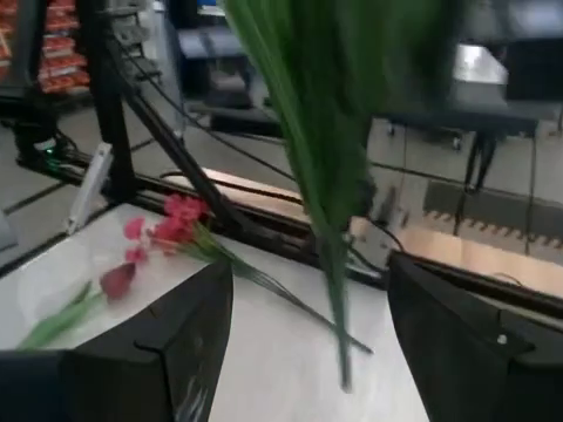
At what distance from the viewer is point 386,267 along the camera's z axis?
0.51m

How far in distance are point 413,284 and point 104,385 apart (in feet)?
0.23

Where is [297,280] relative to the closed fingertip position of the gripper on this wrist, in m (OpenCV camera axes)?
(0.012, 0.074, 0.397)

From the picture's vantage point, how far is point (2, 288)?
0.47 m

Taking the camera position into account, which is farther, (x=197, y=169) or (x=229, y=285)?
(x=197, y=169)

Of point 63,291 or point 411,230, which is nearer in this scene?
point 63,291

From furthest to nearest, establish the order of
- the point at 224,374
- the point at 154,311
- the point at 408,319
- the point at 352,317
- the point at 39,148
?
the point at 39,148 > the point at 352,317 > the point at 224,374 > the point at 408,319 > the point at 154,311

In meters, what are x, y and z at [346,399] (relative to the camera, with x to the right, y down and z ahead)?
(0.064, 0.185, 0.372)

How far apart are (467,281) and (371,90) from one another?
464 millimetres

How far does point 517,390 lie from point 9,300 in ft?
1.79

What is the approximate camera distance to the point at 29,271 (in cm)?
49.7

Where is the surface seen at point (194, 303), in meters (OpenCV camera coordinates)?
(-0.017, 0.018, 0.075)

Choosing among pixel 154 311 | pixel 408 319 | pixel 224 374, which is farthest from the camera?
pixel 224 374

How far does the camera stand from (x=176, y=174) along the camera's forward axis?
0.73 meters

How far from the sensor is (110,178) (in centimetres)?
62.2

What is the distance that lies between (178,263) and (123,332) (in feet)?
1.58

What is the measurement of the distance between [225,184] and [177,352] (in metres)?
0.64

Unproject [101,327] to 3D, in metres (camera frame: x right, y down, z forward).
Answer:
(-0.205, 0.133, 0.426)

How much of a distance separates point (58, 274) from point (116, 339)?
51.6cm

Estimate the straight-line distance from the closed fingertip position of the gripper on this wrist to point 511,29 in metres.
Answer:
0.12

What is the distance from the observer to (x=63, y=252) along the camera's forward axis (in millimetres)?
533

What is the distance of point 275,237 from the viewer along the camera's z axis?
0.55 meters

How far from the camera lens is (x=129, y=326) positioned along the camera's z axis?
65mm

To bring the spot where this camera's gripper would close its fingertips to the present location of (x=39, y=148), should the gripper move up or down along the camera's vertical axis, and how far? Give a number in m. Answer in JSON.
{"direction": "up", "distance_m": 0.141}

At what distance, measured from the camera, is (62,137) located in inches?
30.64

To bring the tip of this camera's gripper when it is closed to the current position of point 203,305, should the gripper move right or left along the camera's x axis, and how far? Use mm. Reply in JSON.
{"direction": "left", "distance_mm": 24}

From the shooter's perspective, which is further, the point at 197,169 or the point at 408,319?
the point at 197,169
